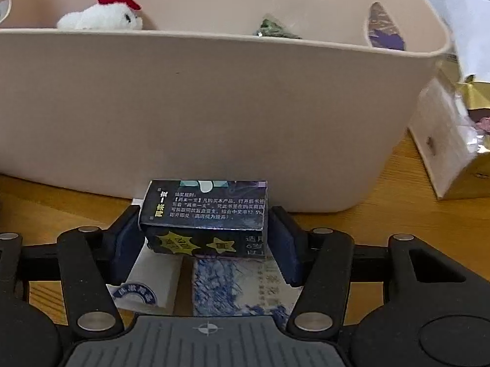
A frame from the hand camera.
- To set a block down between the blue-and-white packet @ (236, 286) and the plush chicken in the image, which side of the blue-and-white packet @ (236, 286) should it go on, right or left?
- Left
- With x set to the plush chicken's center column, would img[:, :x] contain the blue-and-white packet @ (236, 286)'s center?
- No
